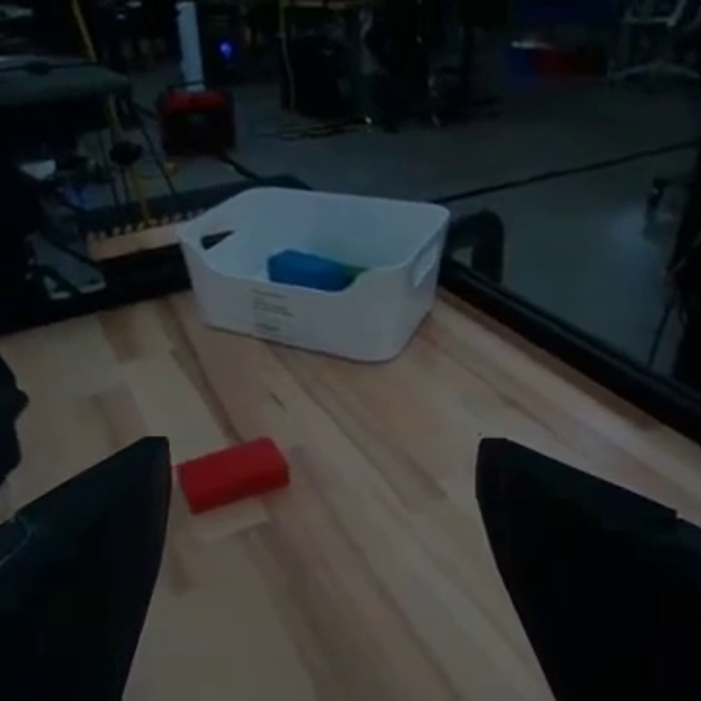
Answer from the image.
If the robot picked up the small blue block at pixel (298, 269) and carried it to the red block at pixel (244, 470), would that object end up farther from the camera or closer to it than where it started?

closer

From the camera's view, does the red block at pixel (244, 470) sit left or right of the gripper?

left

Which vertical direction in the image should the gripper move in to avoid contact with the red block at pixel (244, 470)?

up

